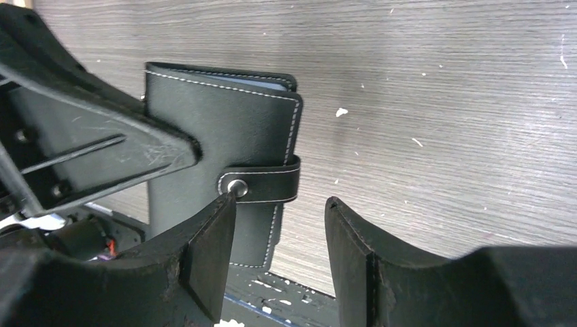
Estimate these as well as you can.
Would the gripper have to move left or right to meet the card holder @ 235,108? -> Left.
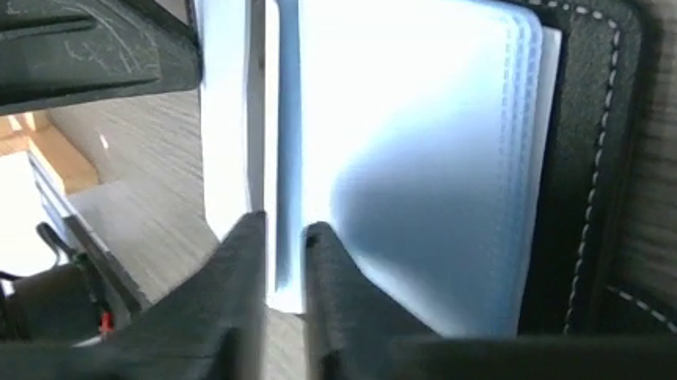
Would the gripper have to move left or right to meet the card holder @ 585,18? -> Right.
